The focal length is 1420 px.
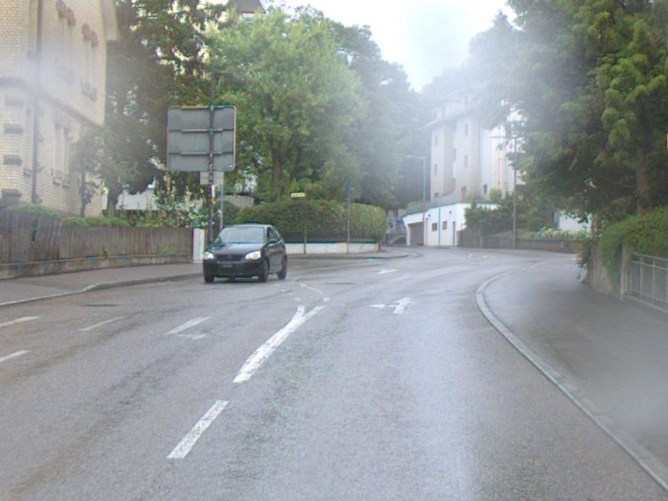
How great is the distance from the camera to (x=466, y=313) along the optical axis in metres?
23.6

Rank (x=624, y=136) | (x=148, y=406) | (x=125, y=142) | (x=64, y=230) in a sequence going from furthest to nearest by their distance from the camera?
(x=125, y=142), (x=64, y=230), (x=624, y=136), (x=148, y=406)

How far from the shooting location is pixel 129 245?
41021mm

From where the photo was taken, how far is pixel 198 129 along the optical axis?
4855cm

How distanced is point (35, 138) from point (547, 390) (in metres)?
27.9

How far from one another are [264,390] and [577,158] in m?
18.8

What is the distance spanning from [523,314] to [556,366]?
26.0 feet

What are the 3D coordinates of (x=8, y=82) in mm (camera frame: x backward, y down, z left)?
(-37172, -4179, 8503)

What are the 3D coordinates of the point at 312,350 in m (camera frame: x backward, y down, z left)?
(-16.68, 1.12, 0.26)

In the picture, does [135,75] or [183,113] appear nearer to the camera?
[183,113]

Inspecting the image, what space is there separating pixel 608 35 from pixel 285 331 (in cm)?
1003

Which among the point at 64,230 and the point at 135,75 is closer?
the point at 64,230

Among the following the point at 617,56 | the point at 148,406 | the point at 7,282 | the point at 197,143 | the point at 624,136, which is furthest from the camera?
the point at 197,143

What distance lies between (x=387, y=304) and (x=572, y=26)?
631 cm

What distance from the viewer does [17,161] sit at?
37.1m

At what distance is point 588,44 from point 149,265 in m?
20.0

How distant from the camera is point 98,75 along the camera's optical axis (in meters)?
47.0

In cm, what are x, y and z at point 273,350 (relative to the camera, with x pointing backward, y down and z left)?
(-1679, 113, 71)

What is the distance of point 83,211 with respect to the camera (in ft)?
143

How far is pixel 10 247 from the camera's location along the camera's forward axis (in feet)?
106

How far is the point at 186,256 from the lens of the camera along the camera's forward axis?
151ft

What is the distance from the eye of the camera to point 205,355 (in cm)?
1630

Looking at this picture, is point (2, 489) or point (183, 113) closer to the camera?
point (2, 489)
